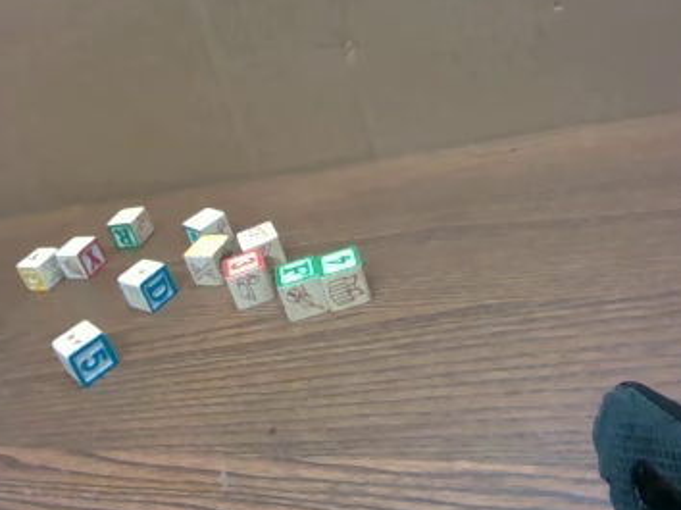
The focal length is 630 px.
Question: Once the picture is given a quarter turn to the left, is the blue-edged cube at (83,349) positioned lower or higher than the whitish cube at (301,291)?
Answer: lower

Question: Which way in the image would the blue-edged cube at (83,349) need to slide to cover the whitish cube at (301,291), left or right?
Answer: right

